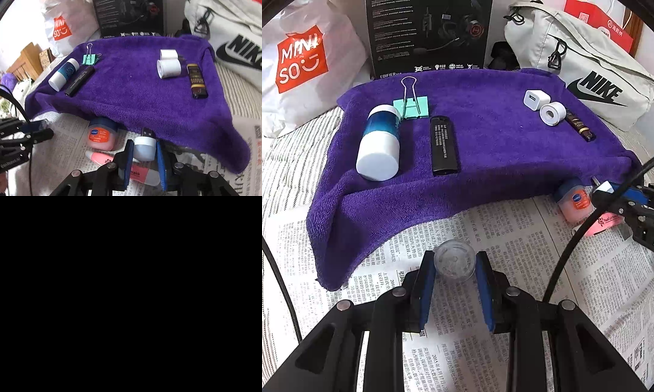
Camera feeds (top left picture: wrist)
| the USB night light at column 144, row 148 longest dimension (centimetres) | 3.4 |
| the USB night light at column 144, row 148 measured width (centimetres) | 2.2 |
| lens-to-pink tube at column 139, row 173 distance (centimetres) | 10.2 |
